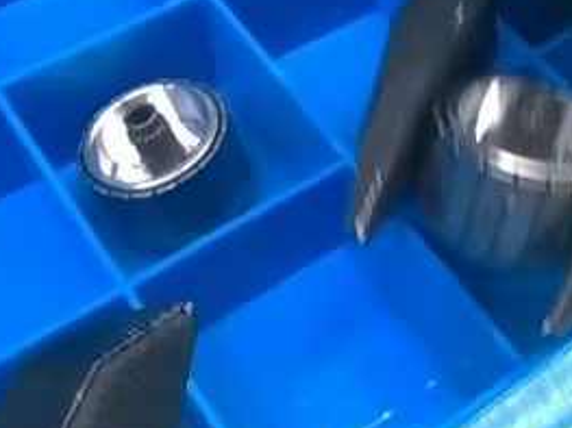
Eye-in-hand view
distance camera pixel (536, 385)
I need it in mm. Approximately 137 mm.
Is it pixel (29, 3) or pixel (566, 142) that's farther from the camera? Pixel (29, 3).
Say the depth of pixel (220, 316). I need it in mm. Approximately 191 mm.
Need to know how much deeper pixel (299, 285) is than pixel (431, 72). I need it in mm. Approximately 34 mm.
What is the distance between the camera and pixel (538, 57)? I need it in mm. Approximately 189 mm.
